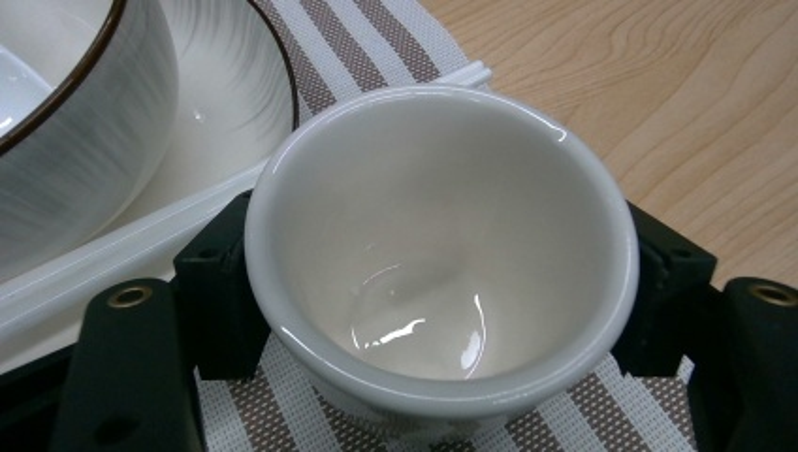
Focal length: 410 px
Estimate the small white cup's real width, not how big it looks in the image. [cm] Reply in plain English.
I'd say 7.2 cm.
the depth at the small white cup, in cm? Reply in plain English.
Roughly 12.0 cm from the viewpoint.
